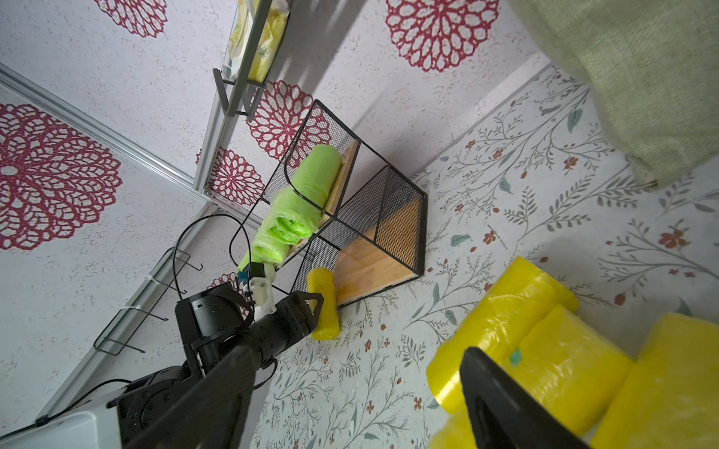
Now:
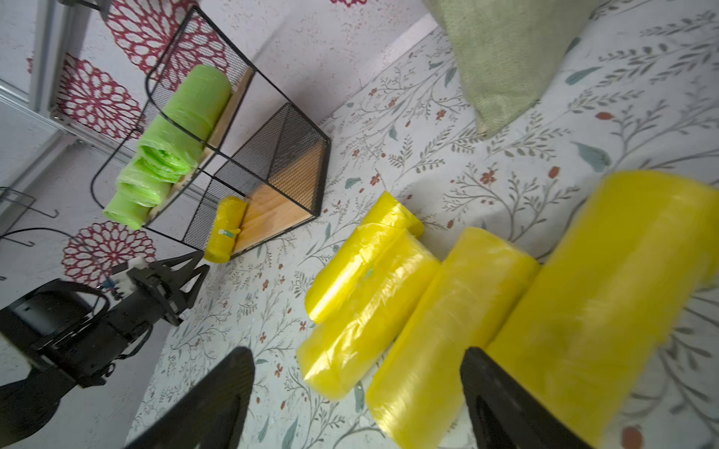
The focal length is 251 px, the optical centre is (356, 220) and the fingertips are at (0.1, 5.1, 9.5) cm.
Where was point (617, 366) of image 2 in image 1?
out of view
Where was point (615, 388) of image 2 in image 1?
out of view
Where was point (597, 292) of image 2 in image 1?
out of view
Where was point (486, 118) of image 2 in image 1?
[654, 165]
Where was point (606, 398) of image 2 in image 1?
out of view
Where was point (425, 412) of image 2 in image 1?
out of view
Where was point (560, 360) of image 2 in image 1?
out of view
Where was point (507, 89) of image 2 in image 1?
[689, 130]
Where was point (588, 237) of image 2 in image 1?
out of view
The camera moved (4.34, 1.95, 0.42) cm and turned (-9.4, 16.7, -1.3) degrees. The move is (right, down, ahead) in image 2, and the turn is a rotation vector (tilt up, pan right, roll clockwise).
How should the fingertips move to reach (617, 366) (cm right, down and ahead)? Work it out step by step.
Same point in image 1: out of view, so can't triangulate
Depth by eye ≈ 11.0 cm
Right of the camera ≈ 11.5 cm
Down from the camera ≈ 6.0 cm
Offset = (right, down, depth) − fingertips = (11.5, 6.0, 11.0) − (0.1, 5.1, 9.5) = (11.4, 0.9, 1.5) cm
If I closed now, would that point be between the fingertips? no
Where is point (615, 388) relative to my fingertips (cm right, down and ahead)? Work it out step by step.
Same point in image 1: out of view, so can't triangulate
Depth by eye ≈ 11.0 cm
Right of the camera ≈ 11.4 cm
Down from the camera ≈ 6.9 cm
Offset = (right, down, depth) − fingertips = (11.4, 6.9, 11.0) − (0.1, 5.1, 9.5) = (11.3, 1.8, 1.5) cm
If I closed now, would that point be between the fingertips? no
